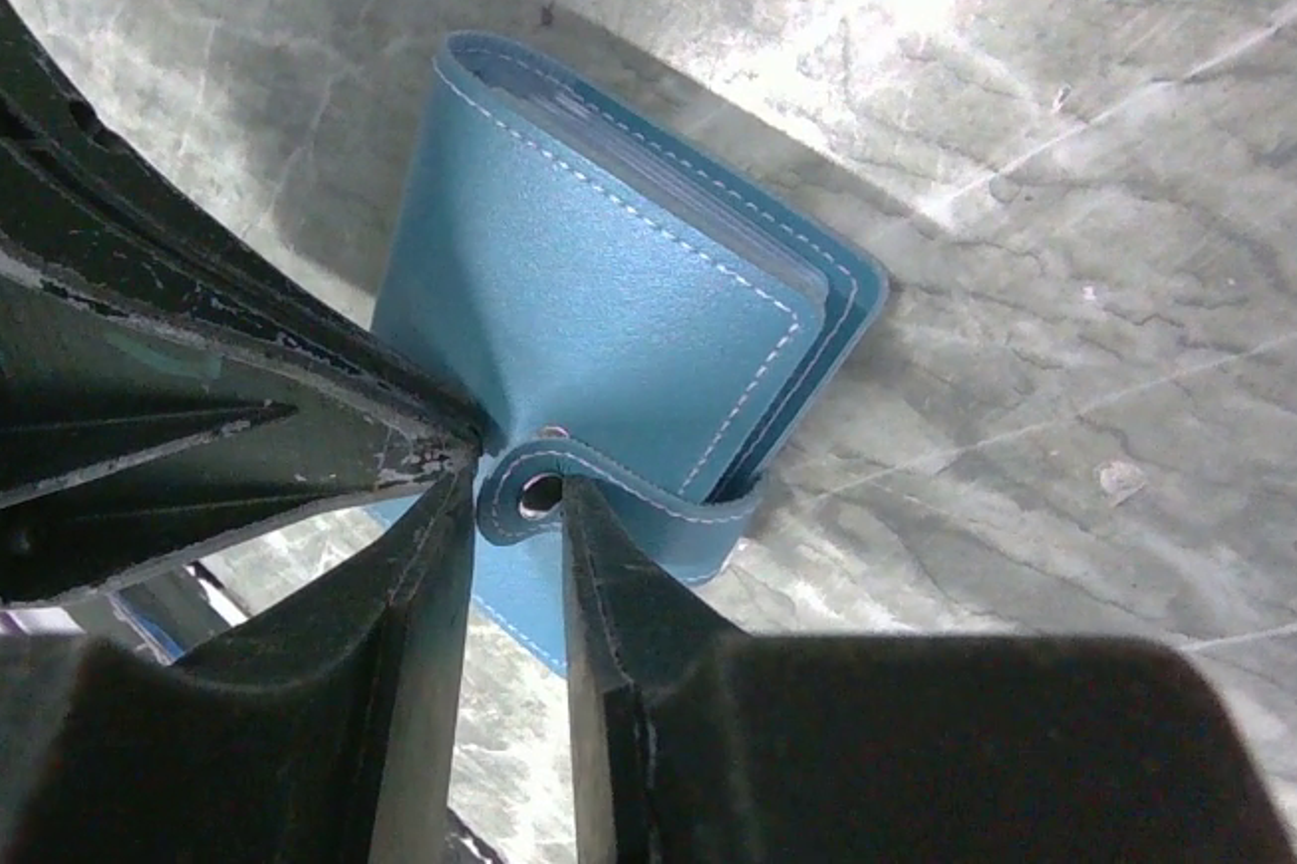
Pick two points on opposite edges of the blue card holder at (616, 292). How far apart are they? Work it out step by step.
Physical span ≈ 7.5 cm
Edge pixels: (390, 263), (757, 490)
Span in the image = √((757 − 390)² + (490 − 263)²) = 432 px
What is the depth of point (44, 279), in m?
0.104
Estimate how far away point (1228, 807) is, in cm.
2.9
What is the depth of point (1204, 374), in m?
0.109
